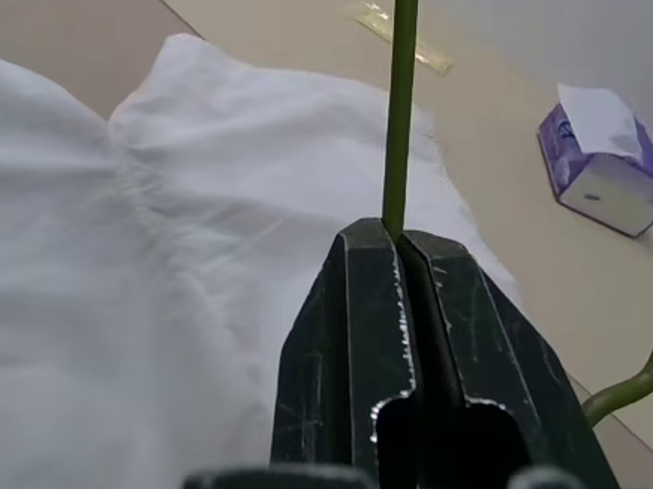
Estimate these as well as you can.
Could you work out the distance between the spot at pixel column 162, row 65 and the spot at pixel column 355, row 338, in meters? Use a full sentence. The Euclidean distance from the spot at pixel column 162, row 65 to the spot at pixel column 355, row 338 measures 0.339 meters.
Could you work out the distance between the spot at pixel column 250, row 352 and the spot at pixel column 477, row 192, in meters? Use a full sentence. The Euclidean distance from the spot at pixel column 250, row 352 to the spot at pixel column 477, row 192 measures 0.266 meters.
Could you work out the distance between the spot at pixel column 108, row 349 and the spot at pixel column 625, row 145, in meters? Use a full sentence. The Euclidean distance from the spot at pixel column 108, row 349 to the spot at pixel column 625, row 145 measures 0.431 meters.
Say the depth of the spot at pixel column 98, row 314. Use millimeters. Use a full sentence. In this image, the depth of the spot at pixel column 98, row 314 is roughly 249 millimeters.
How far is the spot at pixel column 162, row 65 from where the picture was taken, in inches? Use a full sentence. The spot at pixel column 162, row 65 appears at a camera distance of 14.3 inches.
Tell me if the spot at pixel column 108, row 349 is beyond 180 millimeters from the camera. yes
